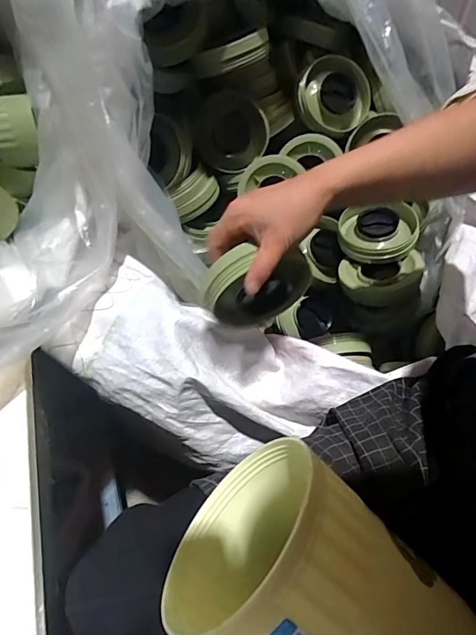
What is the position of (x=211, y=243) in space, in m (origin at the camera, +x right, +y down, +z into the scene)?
(-0.028, -0.079, 0.444)

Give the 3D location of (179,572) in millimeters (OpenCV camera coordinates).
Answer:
(-42, 184, 296)

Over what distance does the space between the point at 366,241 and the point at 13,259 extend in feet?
1.75

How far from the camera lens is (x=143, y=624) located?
315 millimetres

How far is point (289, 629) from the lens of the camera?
0.20m

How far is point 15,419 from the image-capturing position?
478mm

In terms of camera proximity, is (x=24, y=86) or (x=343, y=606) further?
(x=24, y=86)

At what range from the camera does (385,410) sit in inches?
16.72

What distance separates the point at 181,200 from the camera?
74.8 centimetres

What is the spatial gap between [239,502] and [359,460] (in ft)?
0.44

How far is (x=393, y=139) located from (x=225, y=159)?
1.393ft

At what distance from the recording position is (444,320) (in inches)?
22.06

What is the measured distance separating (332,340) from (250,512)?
1.204 ft

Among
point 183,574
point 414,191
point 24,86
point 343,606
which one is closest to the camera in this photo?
point 343,606

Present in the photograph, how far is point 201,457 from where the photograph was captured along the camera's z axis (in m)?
0.59

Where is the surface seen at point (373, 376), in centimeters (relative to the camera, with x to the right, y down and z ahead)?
(17.2, 7.5, 50.9)

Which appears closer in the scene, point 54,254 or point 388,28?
point 54,254

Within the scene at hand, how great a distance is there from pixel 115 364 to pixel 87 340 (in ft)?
0.17

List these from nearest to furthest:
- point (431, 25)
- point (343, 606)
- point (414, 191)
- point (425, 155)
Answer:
point (343, 606)
point (425, 155)
point (414, 191)
point (431, 25)

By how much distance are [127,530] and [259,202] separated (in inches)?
13.74

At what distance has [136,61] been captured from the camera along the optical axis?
51.9 cm

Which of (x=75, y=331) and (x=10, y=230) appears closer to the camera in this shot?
(x=75, y=331)

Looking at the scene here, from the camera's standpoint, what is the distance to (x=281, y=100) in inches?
29.16
